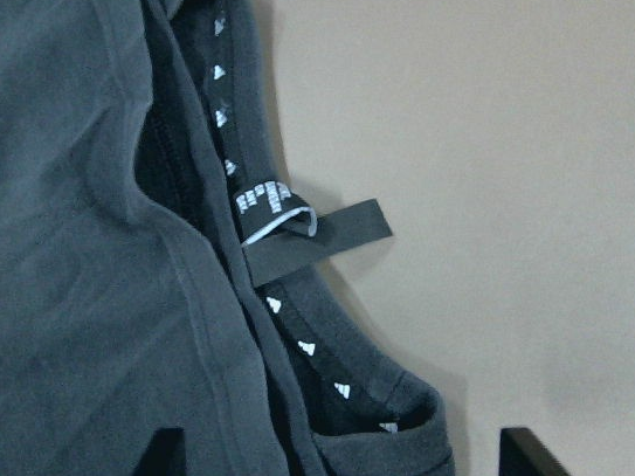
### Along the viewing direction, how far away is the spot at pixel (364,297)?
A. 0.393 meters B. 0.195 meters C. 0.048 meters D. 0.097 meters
B.

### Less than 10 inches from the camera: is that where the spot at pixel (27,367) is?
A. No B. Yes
B.

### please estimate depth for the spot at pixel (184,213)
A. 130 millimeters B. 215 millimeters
B.

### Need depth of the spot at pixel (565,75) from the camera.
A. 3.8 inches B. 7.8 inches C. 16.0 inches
B.

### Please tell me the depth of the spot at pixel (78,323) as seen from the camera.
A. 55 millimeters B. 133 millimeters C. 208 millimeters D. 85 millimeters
C.

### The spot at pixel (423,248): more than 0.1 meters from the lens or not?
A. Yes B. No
A.

